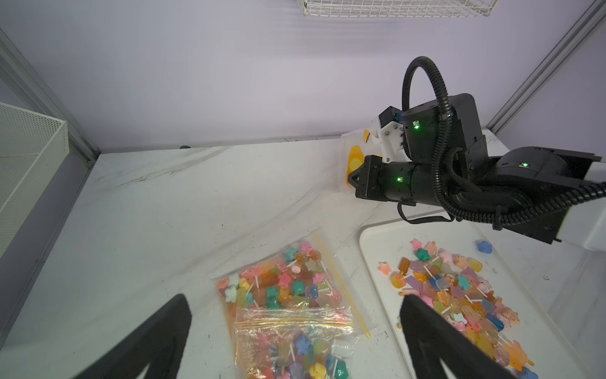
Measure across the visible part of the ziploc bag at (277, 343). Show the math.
Actual size ≈ 17.8 cm
Opposite edges: (234, 343), (354, 343)
Size in the image = 354 - 234 = 120 px
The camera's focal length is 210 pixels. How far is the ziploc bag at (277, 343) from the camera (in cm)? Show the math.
Distance from the camera = focal length * actual size / size in the image = 210 * 17.8 / 120 = 31.1 cm
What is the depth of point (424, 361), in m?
0.081
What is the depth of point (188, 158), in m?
0.519
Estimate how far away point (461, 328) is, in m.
0.338
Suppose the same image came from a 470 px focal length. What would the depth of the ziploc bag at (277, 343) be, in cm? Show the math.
Distance from the camera = focal length * actual size / size in the image = 470 * 17.8 / 120 = 69.7 cm
